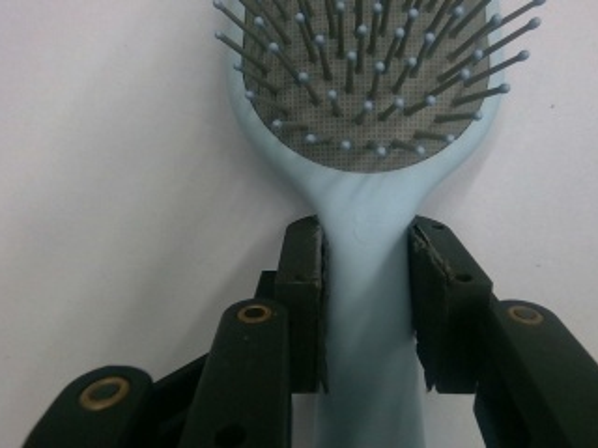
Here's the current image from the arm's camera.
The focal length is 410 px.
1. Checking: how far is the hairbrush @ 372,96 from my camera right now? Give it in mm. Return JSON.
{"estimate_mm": 84}
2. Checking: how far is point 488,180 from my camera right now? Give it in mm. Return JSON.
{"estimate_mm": 113}
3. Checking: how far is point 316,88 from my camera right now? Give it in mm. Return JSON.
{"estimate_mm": 88}
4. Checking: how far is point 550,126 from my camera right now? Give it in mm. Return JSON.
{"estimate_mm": 113}
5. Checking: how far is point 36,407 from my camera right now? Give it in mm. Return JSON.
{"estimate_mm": 116}
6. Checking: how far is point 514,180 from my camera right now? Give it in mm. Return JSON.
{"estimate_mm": 112}
